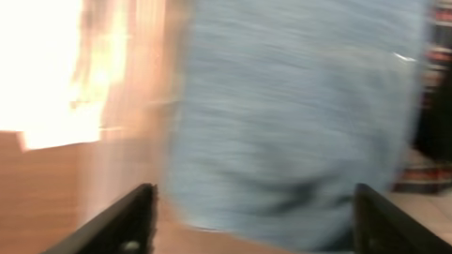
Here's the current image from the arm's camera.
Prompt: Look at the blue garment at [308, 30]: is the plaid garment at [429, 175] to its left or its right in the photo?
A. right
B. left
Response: A.

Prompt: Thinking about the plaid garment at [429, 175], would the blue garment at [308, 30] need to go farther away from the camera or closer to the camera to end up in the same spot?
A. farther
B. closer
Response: A.

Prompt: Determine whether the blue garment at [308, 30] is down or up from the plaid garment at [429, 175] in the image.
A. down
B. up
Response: B.

